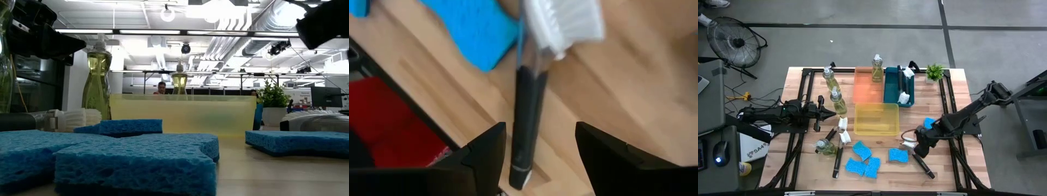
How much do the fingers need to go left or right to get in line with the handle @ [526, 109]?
1.0 centimetres to the left
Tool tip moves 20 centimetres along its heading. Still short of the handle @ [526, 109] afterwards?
no
